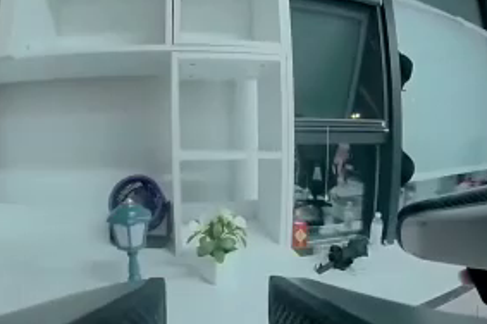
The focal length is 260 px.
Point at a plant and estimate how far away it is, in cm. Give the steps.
Position in the image: (222, 233)
Endpoints: (198, 253), (242, 219)
Size in pixels = √((242 - 198)² + (253 - 219)²) = 56 px
True size ≈ 10.8 cm
Distance from the camera = focal length · true size / size in pixels = 260 · 10.8 / 56 = 50.1 cm
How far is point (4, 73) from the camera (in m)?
0.660
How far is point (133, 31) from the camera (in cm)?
81.7
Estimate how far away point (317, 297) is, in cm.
8.0
